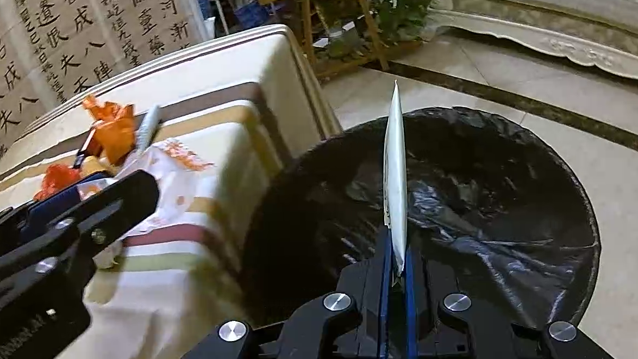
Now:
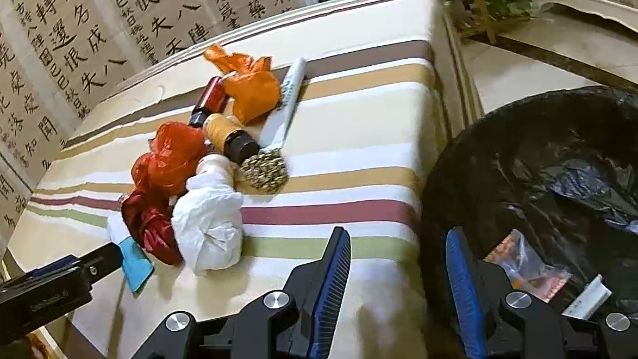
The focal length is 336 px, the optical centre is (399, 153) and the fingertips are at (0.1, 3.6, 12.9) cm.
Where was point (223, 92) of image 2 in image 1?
[101, 136]
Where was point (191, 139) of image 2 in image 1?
[70, 179]
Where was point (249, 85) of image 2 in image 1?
[111, 131]
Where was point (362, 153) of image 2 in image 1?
[181, 186]
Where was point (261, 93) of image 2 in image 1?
[120, 138]
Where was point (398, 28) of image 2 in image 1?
[240, 70]
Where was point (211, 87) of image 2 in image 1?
[92, 131]
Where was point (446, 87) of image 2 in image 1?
[285, 121]
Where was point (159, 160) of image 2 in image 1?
[47, 196]
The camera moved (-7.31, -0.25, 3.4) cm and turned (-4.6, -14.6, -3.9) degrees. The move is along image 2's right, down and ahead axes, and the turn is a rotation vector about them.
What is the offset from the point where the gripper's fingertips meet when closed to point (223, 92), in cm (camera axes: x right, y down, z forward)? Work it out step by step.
Same point in image 1: (101, 136)
Lens distortion: too large to triangulate
Depth ≈ 28.7 cm
Right of the camera ≈ -16.9 cm
Down from the camera ≈ -5.9 cm
From the fingertips = (right, down, depth) - fingertips = (-16.9, -5.9, 28.7) - (0.1, 3.6, 12.9) = (-17.0, -9.5, 15.8) cm
Between the fingers? no
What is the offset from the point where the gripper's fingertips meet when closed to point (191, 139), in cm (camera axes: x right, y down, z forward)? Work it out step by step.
Same point in image 1: (70, 179)
Lens distortion: too large to triangulate
Depth ≈ 20.0 cm
Right of the camera ≈ -14.4 cm
Down from the camera ≈ -1.0 cm
From the fingertips = (right, down, depth) - fingertips = (-14.4, -1.0, 20.0) - (0.1, 3.6, 12.9) = (-14.5, -4.6, 7.1) cm
Between the fingers? no
